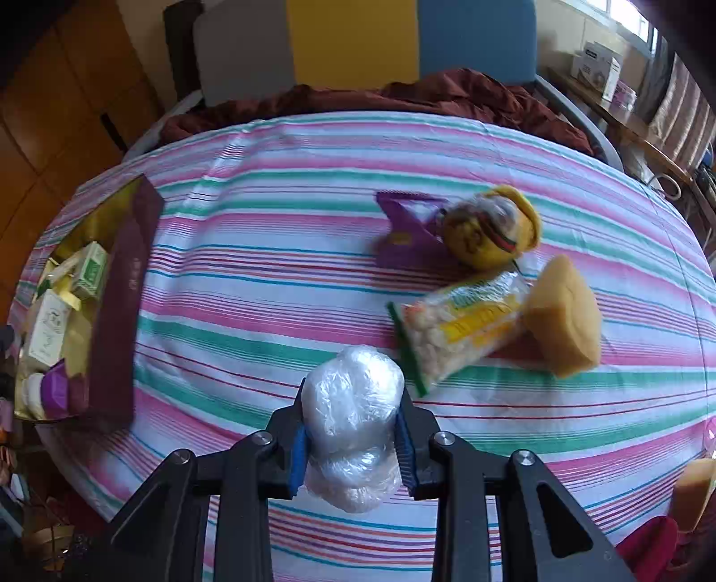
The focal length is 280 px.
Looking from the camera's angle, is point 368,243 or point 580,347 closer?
point 580,347

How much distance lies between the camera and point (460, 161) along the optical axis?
249 mm

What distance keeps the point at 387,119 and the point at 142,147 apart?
0.716 metres

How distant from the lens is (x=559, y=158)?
0.252 meters

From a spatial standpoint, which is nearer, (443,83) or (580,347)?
(580,347)

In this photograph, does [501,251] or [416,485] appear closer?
[416,485]

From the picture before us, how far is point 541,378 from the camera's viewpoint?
15.0 centimetres

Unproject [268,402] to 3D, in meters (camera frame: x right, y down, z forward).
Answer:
(-0.052, 0.056, 0.161)

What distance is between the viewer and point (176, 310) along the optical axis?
19.7cm

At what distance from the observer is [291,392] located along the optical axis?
0.163 m

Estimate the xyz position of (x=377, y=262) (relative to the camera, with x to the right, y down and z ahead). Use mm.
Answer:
(18, -37, 200)

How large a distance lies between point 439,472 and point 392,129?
34.9 cm

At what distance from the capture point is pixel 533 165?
0.803ft

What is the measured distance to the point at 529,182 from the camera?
232 mm

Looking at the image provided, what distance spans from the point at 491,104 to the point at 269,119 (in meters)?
0.416

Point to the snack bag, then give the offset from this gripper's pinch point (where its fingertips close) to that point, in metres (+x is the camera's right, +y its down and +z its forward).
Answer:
(466, 323), offset (0.065, -0.031, 0.022)

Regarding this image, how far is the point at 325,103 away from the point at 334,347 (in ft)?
1.185

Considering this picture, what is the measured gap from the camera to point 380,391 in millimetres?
94

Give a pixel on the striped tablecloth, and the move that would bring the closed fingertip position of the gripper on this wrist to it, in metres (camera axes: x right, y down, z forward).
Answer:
(278, 251), offset (-0.061, -0.086, 0.083)
